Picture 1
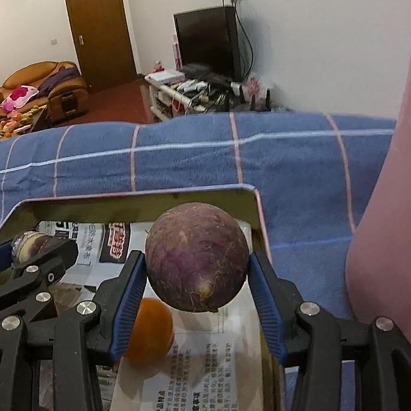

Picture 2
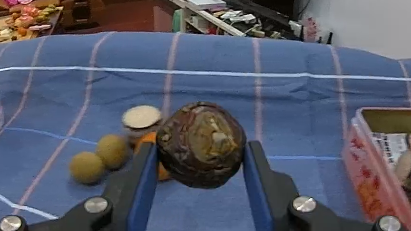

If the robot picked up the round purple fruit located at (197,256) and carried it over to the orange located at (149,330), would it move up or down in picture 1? down
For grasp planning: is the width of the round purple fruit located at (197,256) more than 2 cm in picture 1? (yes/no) Yes.
